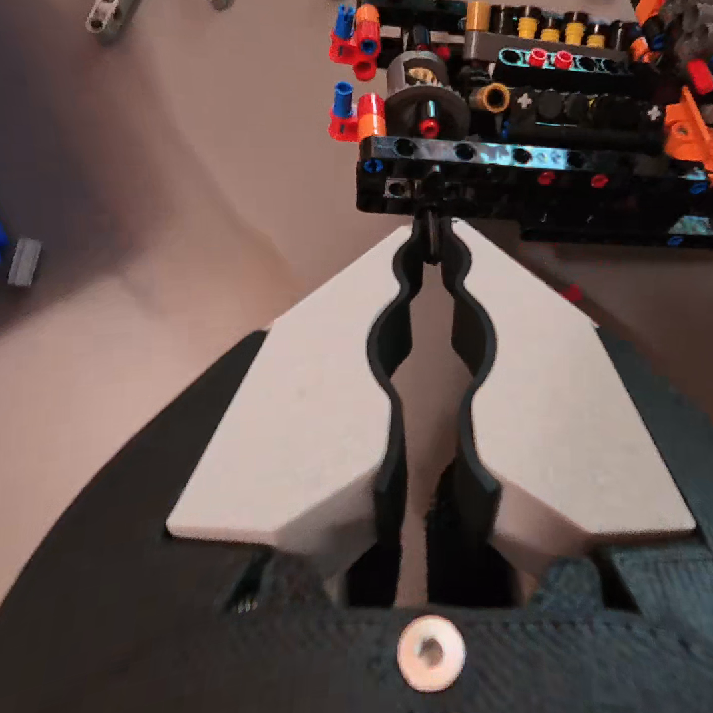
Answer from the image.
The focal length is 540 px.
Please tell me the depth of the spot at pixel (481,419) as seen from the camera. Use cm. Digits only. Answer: 7.8
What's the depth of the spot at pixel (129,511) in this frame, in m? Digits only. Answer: 0.074
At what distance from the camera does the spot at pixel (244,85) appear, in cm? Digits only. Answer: 21.3
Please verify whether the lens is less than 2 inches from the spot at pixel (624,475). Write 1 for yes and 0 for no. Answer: 0
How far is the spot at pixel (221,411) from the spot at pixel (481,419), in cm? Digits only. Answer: 3.8
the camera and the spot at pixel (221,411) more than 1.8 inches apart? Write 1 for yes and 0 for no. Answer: 1
